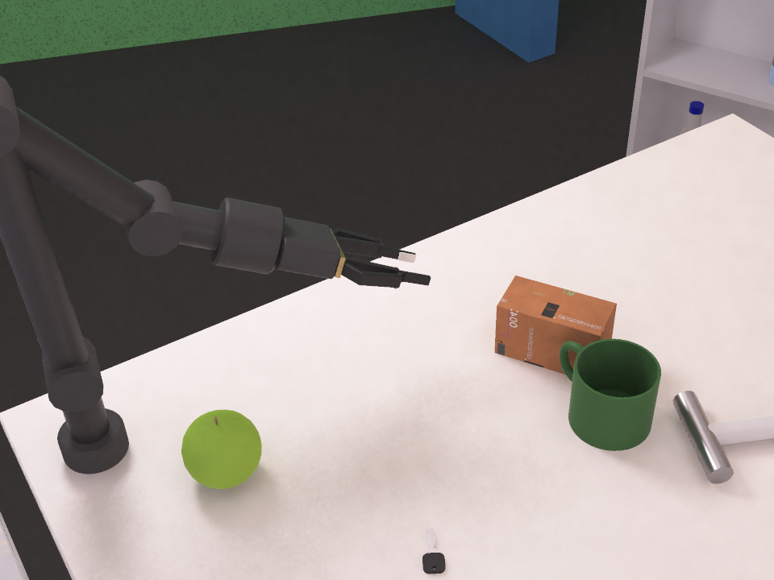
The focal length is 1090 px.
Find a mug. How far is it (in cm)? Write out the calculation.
Position in the image: (615, 379)
Edge pixels: (608, 339), (615, 450)
Size in the image = √((615 − 608)² + (450 − 339)²) = 111 px
True size ≈ 12.0 cm
Depth = focal length × true size ÷ size in the image = 1090 × 12.0 ÷ 111 = 117.8 cm
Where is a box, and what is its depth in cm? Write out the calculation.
Position in the image: (548, 322)
Edge pixels: (496, 312), (597, 340)
Size in the image = √((597 − 496)² + (340 − 312)²) = 105 px
True size ≈ 11.9 cm
Depth = focal length × true size ÷ size in the image = 1090 × 11.9 ÷ 105 = 123.5 cm
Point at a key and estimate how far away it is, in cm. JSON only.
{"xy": [433, 557], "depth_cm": 107.2}
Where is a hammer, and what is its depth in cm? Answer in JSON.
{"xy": [717, 435], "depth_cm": 115.6}
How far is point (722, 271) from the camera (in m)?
1.390
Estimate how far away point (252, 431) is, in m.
1.129
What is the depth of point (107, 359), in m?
2.622
